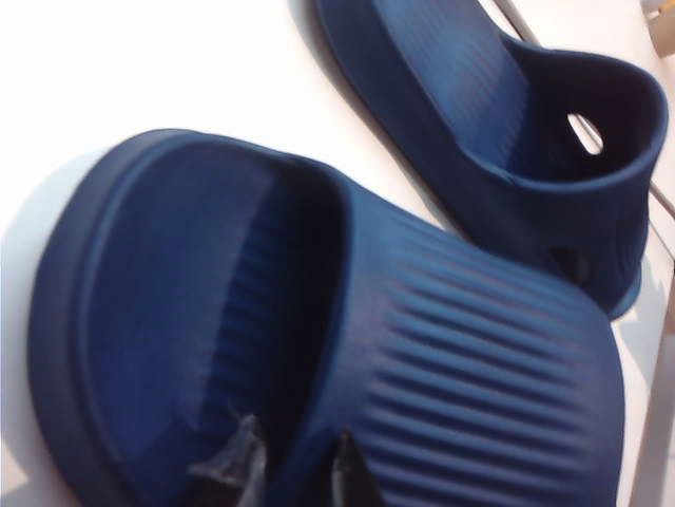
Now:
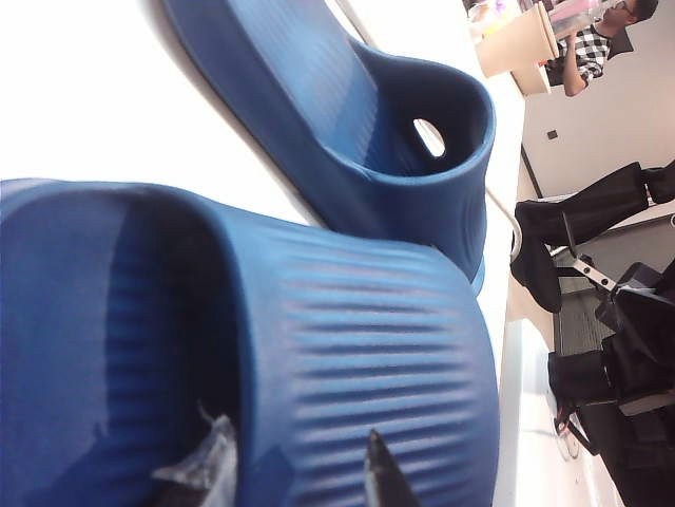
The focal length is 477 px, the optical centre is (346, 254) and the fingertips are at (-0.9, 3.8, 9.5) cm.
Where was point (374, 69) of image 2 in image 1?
[527, 65]
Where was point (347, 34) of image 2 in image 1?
[499, 30]
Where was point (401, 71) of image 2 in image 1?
[558, 66]
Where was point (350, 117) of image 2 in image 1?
[496, 117]
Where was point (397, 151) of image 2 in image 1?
[546, 151]
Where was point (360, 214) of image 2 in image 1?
[499, 220]
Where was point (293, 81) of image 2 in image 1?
[437, 85]
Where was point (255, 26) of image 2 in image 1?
[403, 34]
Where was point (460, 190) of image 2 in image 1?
[617, 198]
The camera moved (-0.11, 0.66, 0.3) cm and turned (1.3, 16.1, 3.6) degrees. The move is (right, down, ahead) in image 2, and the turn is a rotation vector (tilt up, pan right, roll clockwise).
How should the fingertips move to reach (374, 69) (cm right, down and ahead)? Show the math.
In image 1: (527, 65)
Lens distortion: small, but the parallax is too slight for a reliable depth
Depth by eye ~ 28.1 cm
Right of the camera = (x - centre x) * depth / focal length = (374 - 346) * 28.1 / 477 = 1.6 cm
Down from the camera = (y - centre y) * depth / focal length = (69 - 254) * 28.1 / 477 = -10.9 cm
Offset = (right, down, depth) - fingertips = (1.6, -10.9, 28.1) - (-0.9, 3.8, 9.5) = (2.5, -14.7, 18.6) cm
If I closed now, would that point be between the fingertips? no
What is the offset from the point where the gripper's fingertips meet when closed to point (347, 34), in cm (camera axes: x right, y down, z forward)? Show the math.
In image 1: (499, 30)
Lens distortion: small, but the parallax is too slight for a reliable depth
Depth by eye ~ 26.8 cm
Right of the camera = (x - centre x) * depth / focal length = (347 - 346) * 26.8 / 477 = 0.1 cm
Down from the camera = (y - centre y) * depth / focal length = (34 - 254) * 26.8 / 477 = -12.4 cm
Offset = (right, down, depth) - fingertips = (0.1, -12.4, 26.8) - (-0.9, 3.8, 9.5) = (1.0, -16.2, 17.3) cm
If I closed now, would that point be between the fingertips? no
